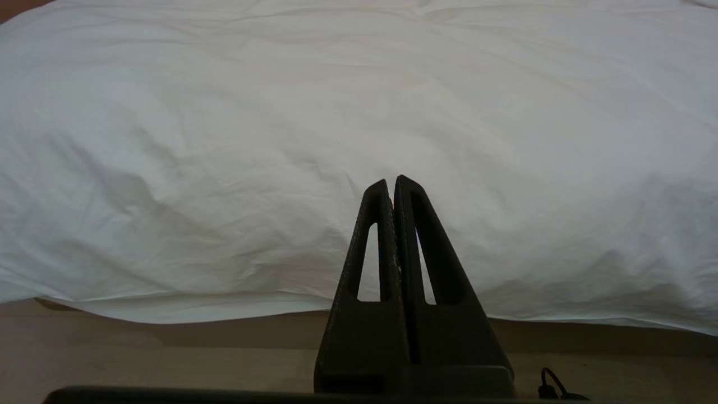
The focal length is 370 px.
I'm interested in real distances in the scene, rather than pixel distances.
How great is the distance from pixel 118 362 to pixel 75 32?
0.652 meters

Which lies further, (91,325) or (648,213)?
(91,325)

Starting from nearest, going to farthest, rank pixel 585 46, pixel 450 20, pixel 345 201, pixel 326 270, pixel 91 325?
pixel 345 201 < pixel 326 270 < pixel 585 46 < pixel 450 20 < pixel 91 325

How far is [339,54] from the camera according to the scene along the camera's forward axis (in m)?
0.440

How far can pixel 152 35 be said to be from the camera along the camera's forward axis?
470mm

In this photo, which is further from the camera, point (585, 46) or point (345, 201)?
point (585, 46)

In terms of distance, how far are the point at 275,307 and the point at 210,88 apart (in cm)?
29.2

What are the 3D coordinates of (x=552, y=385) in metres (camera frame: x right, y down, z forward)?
(0.396, 0.367, 0.751)

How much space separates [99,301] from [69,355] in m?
0.503

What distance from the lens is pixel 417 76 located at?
417mm

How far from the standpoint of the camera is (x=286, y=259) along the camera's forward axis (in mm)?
380

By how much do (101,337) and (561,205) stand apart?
3.122 ft

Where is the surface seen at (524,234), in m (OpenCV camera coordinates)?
(0.158, 0.026, 0.354)

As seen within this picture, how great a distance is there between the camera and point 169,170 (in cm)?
36.6

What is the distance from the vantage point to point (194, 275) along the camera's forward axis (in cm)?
41.9

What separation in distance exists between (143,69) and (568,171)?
45.9 centimetres

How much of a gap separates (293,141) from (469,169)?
6.87 inches

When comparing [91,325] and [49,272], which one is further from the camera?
[91,325]

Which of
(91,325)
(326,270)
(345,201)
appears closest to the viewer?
(345,201)

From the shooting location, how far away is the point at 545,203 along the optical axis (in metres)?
0.351

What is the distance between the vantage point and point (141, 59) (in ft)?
1.357

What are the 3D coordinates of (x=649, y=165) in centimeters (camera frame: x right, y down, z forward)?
(28.1, -4.1, 35.4)

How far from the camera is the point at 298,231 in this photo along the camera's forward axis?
0.357 metres
